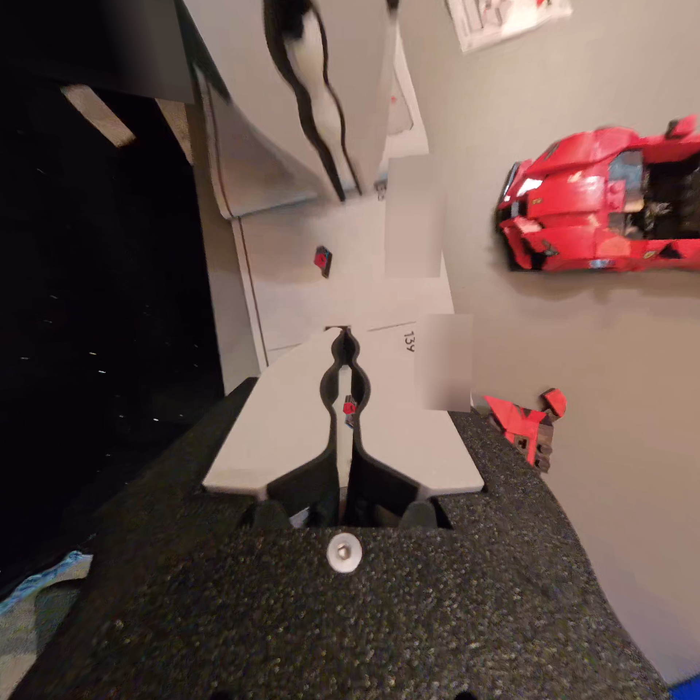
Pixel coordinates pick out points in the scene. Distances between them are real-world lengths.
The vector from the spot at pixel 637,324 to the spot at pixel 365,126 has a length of 184 mm.
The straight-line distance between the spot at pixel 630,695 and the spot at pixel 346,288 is 173 mm.
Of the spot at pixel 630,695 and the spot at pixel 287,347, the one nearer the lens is the spot at pixel 630,695.
